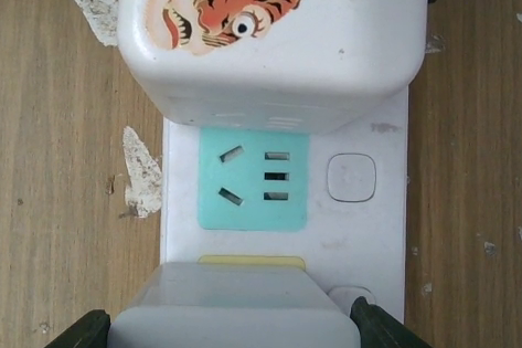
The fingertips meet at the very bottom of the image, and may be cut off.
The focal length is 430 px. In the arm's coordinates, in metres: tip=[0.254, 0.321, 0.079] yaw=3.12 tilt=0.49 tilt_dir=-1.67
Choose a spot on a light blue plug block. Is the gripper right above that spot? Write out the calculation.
Light blue plug block: at (253, 183)
Where the gripper would land: (233, 331)
Error right in the image ≈ 0.007 m
Error up in the image ≈ 0.033 m
Image right, in the arm's axes = (cos(yaw), sin(yaw)) = (cos(3.12), sin(3.12)) = (-1.000, 0.022)
Image up, in the arm's axes = (-sin(yaw), cos(yaw)) = (-0.022, -1.000)
Move = error right × image right + error up × image up = 0.007 × (-1.000, 0.022) + 0.033 × (-0.022, -1.000) = (-0.008, -0.033) m
Target = tip + move = (0.254, 0.321) + (-0.008, -0.033) = (0.246, 0.288) m
Length of the move = √((-0.008)² + (-0.033)²) = 0.034 m
Lined up (within 0.02 m)? 0.034 ≥ 0.02, so no
